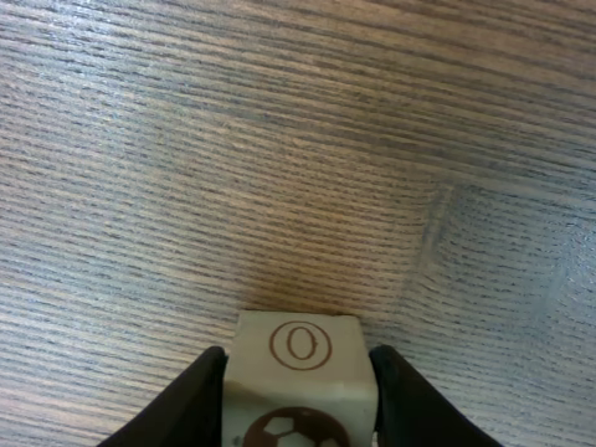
Prompt: From the point at (523, 159), how far is the pale wooden cube @ (303, 385)?
Response: About 7.2 centimeters.

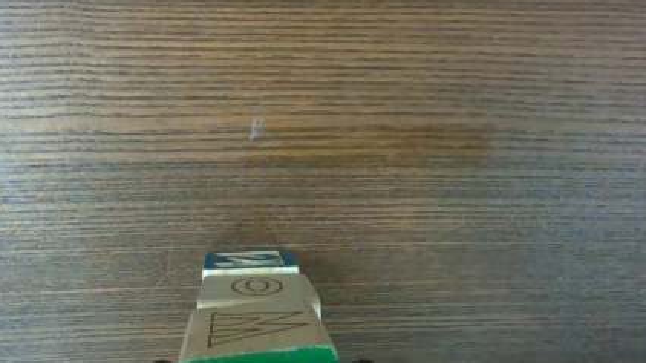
Prompt: From the tower @ (254, 319), how far is the point at (580, 349)?
Response: About 15.2 centimeters.

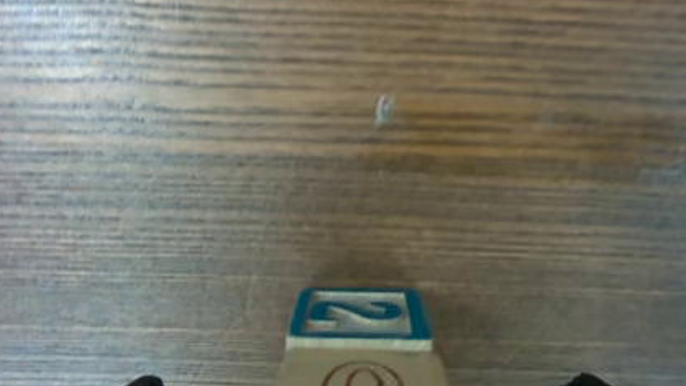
Prompt: From the point at (411, 163), how far is the point at (325, 22)?
Response: About 3.7 centimeters.

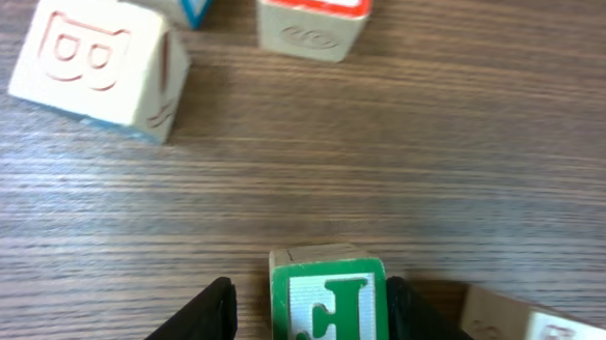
Prompt: From the red-topped cube @ (312, 19), how far is the point at (305, 56)?
Response: About 2.5 centimeters.

